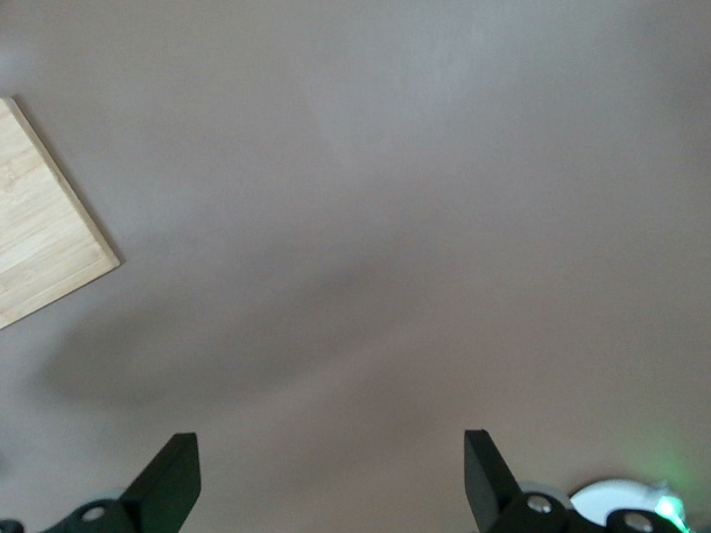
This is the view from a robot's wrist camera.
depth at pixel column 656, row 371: 57.1 cm
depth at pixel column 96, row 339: 65.1 cm
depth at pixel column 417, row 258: 56.6 cm
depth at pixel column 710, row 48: 46.7 cm
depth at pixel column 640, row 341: 56.3 cm
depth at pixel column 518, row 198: 53.2 cm
